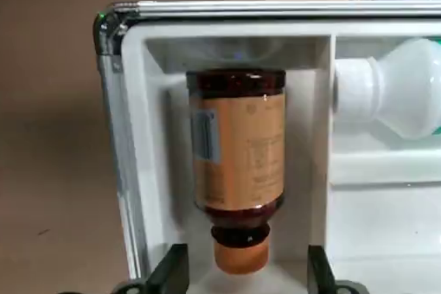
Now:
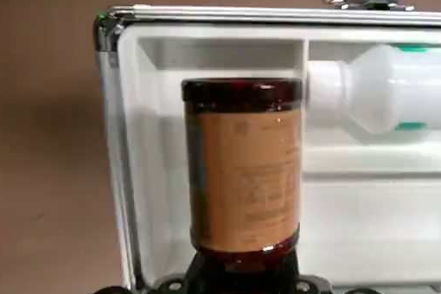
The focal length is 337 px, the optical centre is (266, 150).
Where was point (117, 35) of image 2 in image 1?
[120, 36]
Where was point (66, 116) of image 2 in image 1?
[73, 124]
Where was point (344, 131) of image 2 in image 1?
[372, 136]
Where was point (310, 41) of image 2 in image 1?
[338, 37]
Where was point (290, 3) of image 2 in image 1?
out of view
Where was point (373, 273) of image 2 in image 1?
[407, 292]
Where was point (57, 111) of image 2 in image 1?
[64, 119]
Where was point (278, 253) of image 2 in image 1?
moved
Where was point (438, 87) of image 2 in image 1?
out of view
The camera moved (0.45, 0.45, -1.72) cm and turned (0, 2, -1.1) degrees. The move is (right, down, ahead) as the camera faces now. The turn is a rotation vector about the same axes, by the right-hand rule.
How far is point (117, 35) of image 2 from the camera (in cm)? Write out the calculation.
Match in image 1: (120, 36)
Lens distortion: small
Without the rotation = (120, 36) rotated by (0, -2, 1.1) degrees = (108, 31)
Parallax in x = 108 − 117 = -9 px, too small to triangulate
Estimated depth ≈ 14.6 cm
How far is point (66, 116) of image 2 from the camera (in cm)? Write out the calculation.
Match in image 1: (73, 124)
Lens distortion: small
Without the rotation = (73, 124) rotated by (0, -2, 1.1) degrees = (58, 120)
Parallax in x = 58 − 66 = -8 px, too small to triangulate
Estimated depth ≈ 26.9 cm
